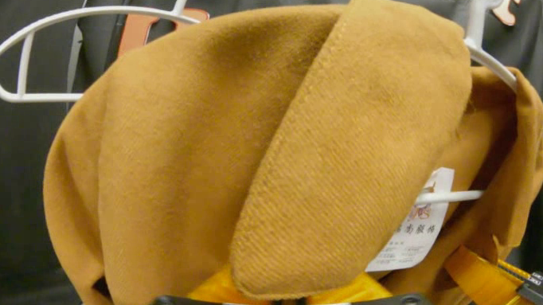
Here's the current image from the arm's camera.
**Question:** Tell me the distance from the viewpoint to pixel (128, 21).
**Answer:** Approximately 58.8 centimetres.

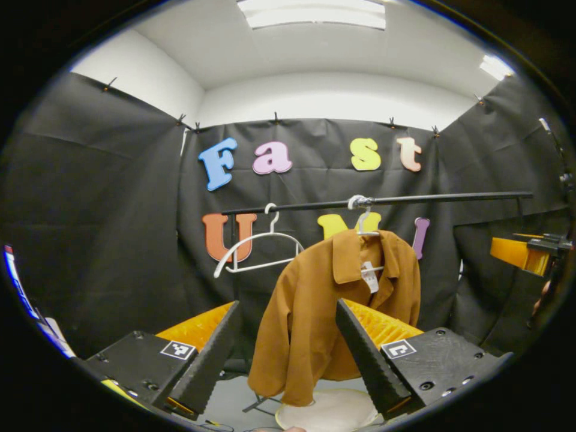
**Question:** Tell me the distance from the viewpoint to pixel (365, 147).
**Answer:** Approximately 92.9 centimetres.

